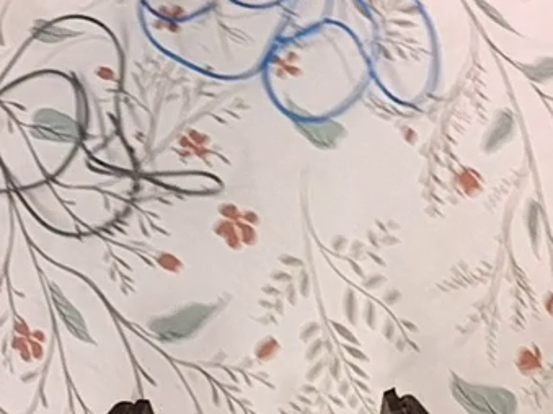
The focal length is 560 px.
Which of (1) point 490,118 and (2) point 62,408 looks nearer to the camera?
(2) point 62,408

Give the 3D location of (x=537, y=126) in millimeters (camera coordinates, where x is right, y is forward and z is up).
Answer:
(112, 219, 32)

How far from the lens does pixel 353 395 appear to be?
0.201m

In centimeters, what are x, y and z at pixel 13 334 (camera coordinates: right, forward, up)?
(-10.4, 20.2, -5.3)

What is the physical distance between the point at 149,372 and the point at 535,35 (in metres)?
0.218

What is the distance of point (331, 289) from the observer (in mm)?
208

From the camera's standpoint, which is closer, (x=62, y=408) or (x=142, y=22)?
(x=62, y=408)

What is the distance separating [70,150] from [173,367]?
0.312 ft

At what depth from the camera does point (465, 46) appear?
0.734ft

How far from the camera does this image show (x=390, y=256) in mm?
210

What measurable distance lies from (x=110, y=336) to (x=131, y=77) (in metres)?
0.105

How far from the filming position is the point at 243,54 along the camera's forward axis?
0.728ft

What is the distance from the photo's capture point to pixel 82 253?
0.208 meters

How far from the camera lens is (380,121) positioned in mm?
218

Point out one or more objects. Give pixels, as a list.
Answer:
- thin black cable [61,150]
- blue cable [289,22]

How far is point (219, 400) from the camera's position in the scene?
0.201 meters

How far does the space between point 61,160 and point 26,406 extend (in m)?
0.102
